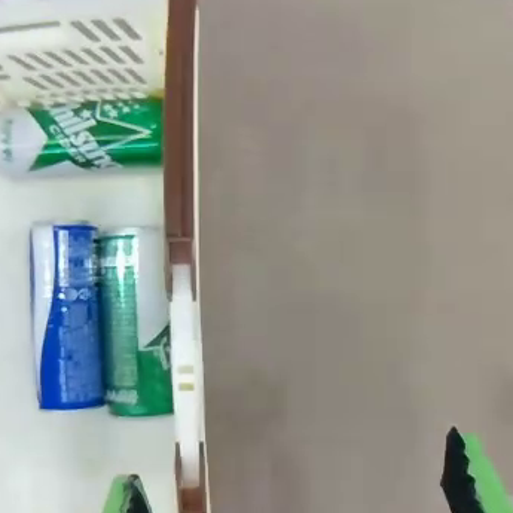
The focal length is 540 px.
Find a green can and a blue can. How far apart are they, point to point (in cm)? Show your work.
Green can: pixel (134, 321), depth ≈ 36.3 cm
Blue can: pixel (67, 315), depth ≈ 35.0 cm
Gap across the image ≈ 4.5 cm
Depth gap = 36.3 − 35.0 = 1.3 cm
Distance = √(gap across the image² + depth gap²) = √(4.5² + 1.3²) = 4.7 cm
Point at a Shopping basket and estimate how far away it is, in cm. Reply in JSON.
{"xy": [180, 104], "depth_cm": 20.7}
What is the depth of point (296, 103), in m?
0.415
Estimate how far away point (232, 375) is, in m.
0.425
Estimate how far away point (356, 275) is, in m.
0.435
